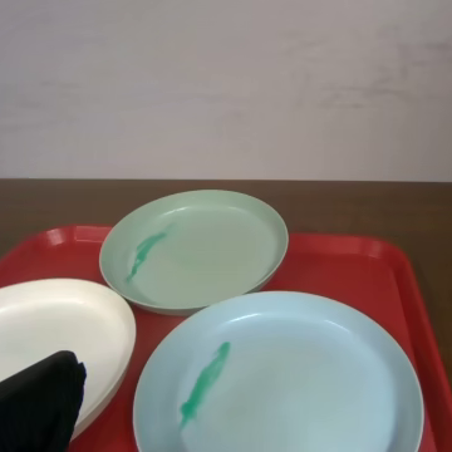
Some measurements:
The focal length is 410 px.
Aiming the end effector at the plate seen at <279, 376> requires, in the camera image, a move down.
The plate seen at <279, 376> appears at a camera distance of 0.296 meters.
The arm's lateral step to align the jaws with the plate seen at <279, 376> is 0.003 meters right.
